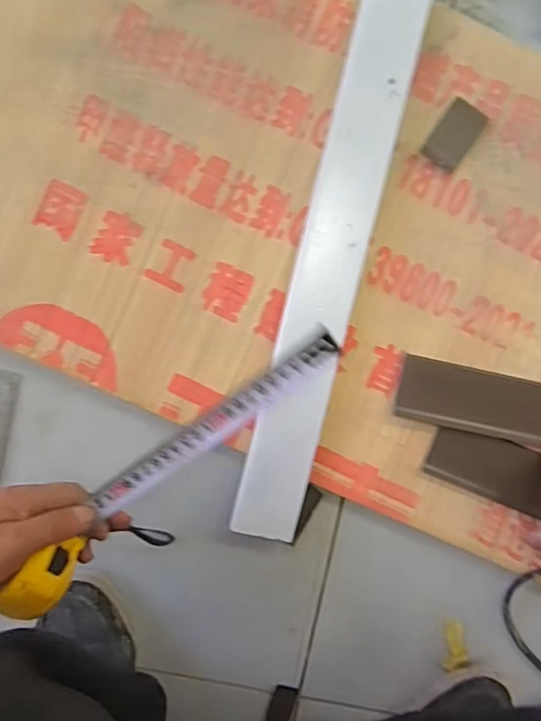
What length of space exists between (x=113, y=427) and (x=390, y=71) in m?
0.403

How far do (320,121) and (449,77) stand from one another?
4.80 inches

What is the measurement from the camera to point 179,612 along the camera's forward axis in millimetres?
565

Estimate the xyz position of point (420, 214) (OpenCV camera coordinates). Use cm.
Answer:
(13.9, -13.5, 54.3)

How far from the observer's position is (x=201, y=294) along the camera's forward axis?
1.780 feet

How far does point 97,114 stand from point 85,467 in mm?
322

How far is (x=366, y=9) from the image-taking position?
0.519 meters

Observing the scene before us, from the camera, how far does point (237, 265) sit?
542 mm

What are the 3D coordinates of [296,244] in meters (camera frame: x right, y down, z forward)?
(0.024, -0.106, 0.540)

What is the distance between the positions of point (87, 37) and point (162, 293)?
23.1 centimetres

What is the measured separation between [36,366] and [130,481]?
17.4 cm

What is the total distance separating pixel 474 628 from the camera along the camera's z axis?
0.573 meters

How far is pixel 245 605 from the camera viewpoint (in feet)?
1.848

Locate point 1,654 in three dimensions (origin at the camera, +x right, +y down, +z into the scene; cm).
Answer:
(-13.3, 14.5, 28.9)

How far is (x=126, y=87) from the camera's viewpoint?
1.756 ft

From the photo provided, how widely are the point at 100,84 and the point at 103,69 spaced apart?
13 millimetres

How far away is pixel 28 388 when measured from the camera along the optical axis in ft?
1.812

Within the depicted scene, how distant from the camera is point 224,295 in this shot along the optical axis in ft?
1.778
